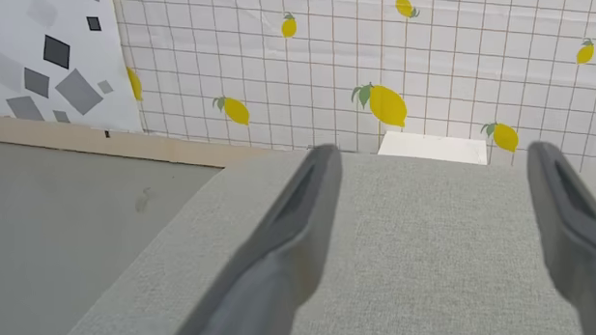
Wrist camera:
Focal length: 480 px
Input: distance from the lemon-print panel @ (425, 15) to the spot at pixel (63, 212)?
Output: 0.828 meters.
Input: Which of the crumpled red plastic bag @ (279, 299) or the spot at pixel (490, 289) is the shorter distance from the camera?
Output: I can't spot any crumpled red plastic bag.
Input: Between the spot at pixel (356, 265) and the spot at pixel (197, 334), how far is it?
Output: 0.283 meters.
